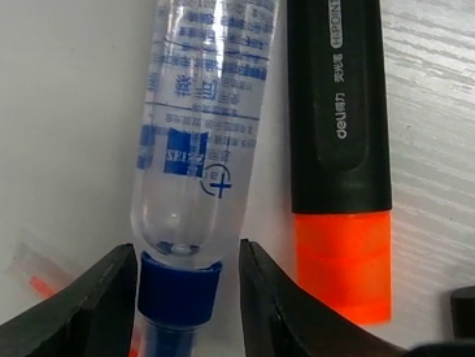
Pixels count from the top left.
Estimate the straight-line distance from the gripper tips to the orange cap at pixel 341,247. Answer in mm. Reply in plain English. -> Something like 44 millimeters.
